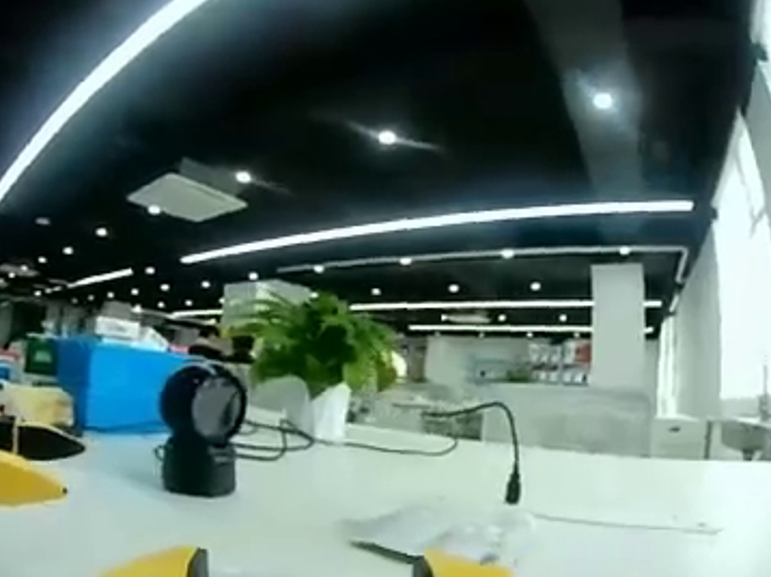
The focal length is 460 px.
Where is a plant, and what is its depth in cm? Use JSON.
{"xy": [319, 343], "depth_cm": 92.3}
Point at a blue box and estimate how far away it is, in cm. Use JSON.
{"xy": [115, 382], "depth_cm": 69.3}
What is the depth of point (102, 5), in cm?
190.4
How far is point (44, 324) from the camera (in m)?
5.275
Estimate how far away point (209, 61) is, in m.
2.578
